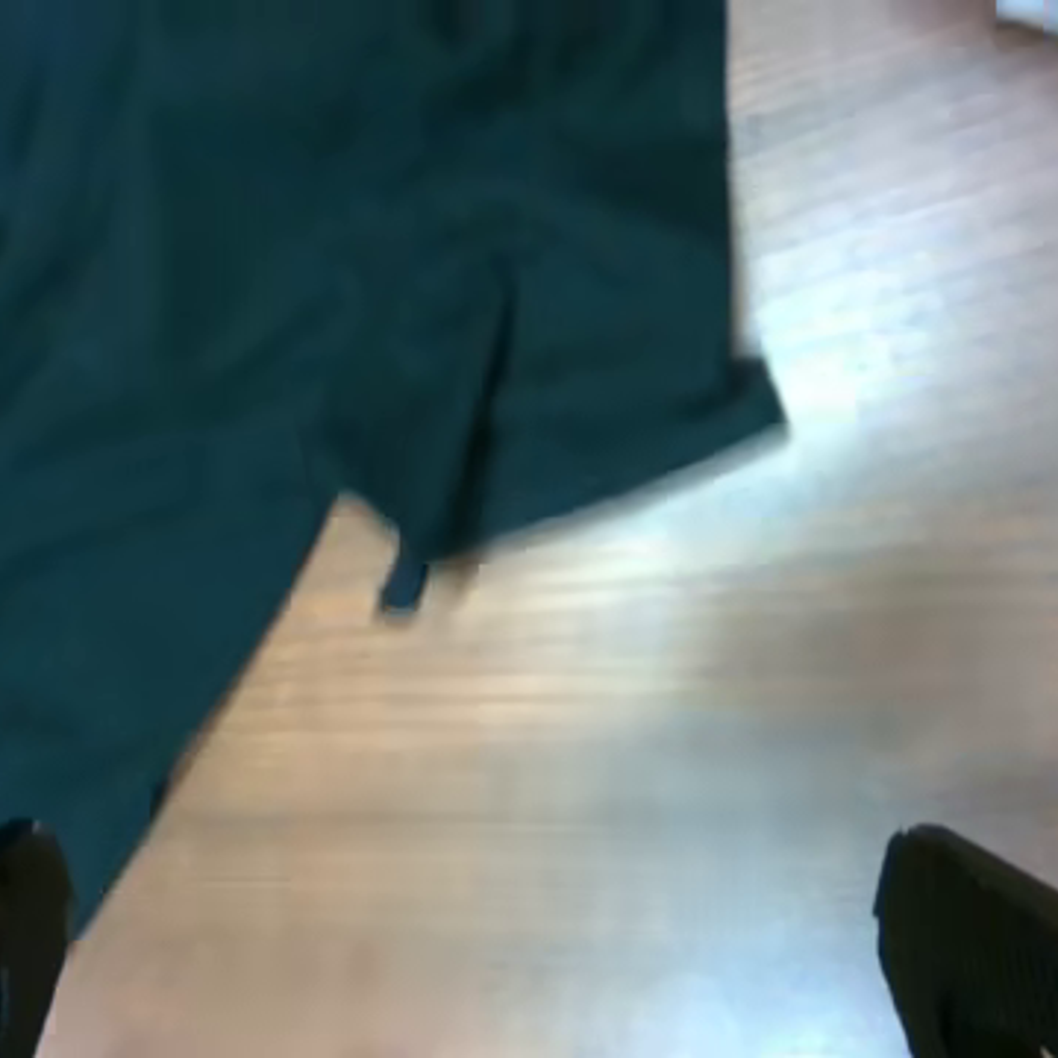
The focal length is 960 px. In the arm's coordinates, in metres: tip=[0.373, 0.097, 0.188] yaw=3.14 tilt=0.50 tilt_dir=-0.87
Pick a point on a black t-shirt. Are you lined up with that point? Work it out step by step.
Black t-shirt: pixel (127, 383)
Where the gripper would land: (694, 611)
Error right in the picture ≈ -0.193 m
Error up in the picture ≈ 0.071 m
Picture right, in the arm's axes = (cos(yaw), sin(yaw)) = (cos(3.14), sin(3.14)) = (-1.000, 0.002)
Picture up, in the arm's axes = (-sin(yaw), cos(yaw)) = (-0.002, -1.000)
Move = error right * picture right + error up * picture up = -0.193 * (-1.000, 0.002) + 0.071 * (-0.002, -1.000) = (0.193, -0.071) m
Target = tip + move = (0.373, 0.097) + (0.193, -0.071) = (0.566, 0.026) m
Length of the move = sqrt(0.193^2 + (-0.071)^2) = 0.206 m
Lined up (within 0.02 m)? 0.206 >= 0.02, so no
